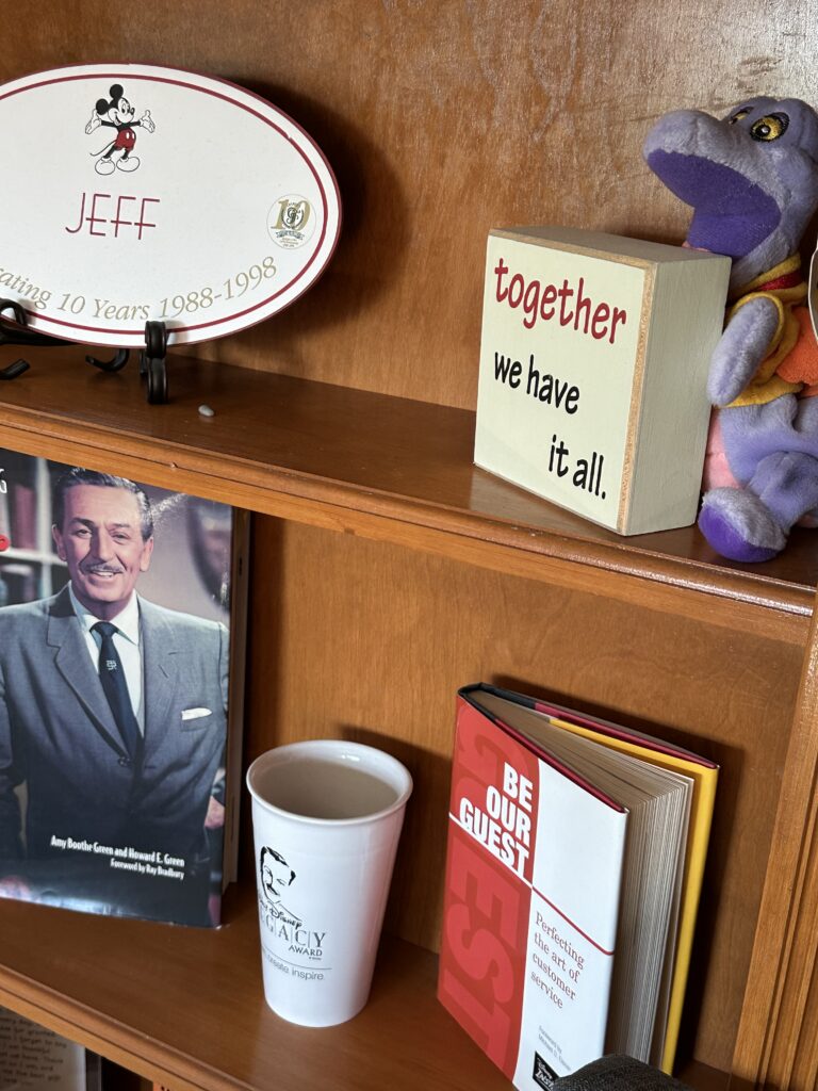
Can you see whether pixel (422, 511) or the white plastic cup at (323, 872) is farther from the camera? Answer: The white plastic cup at (323, 872) is the more distant one.
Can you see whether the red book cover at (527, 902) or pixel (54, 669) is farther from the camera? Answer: Pixel (54, 669) is the more distant one.
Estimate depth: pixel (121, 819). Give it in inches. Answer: Depth: 43.1 inches.
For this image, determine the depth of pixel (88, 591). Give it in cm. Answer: That's 106.2 centimetres.
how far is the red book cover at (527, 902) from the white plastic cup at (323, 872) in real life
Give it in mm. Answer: Roughly 113 millimetres.
